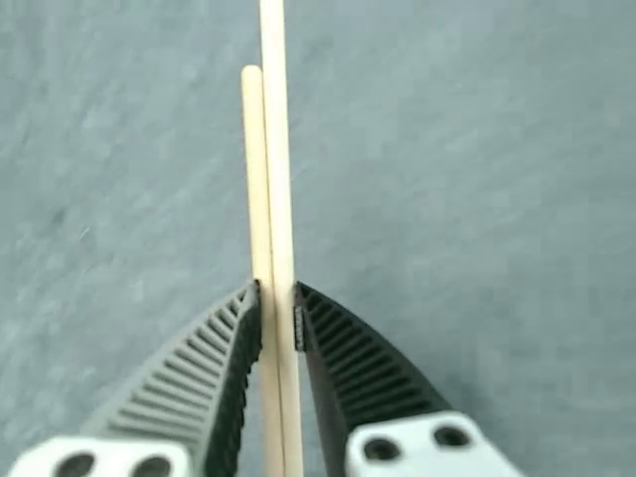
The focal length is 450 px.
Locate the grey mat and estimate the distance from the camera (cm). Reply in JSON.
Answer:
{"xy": [478, 148], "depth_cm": 24.3}

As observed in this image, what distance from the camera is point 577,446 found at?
0.229 m

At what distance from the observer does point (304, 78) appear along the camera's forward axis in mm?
236

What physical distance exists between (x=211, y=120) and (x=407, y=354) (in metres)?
0.154

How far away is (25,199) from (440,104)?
217 millimetres

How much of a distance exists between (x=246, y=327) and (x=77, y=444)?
0.048 metres

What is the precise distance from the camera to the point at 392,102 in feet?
0.788

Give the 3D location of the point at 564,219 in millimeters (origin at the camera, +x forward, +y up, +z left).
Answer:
(251, 8, -142)

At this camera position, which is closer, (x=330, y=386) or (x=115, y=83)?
(x=330, y=386)

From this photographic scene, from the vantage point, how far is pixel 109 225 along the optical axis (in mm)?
214

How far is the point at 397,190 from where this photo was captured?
0.757ft

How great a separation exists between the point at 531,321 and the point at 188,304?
17.4cm

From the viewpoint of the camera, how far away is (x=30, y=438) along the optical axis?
0.200 metres

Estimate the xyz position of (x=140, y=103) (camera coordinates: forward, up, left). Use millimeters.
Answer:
(237, 68, 88)

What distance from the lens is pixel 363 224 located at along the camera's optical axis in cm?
22.6

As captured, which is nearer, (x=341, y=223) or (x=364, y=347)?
(x=364, y=347)

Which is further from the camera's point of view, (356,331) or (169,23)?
(169,23)

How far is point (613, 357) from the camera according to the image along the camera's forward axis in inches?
9.58
